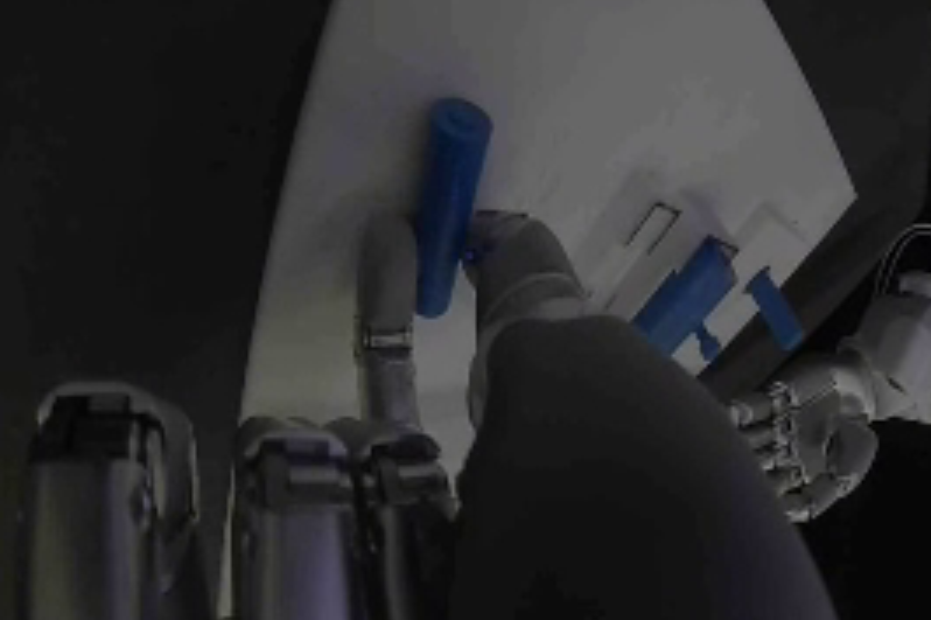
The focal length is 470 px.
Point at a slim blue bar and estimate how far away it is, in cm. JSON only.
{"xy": [460, 134], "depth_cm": 9.9}
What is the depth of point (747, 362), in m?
0.488
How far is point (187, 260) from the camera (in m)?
0.105
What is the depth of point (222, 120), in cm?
8.5
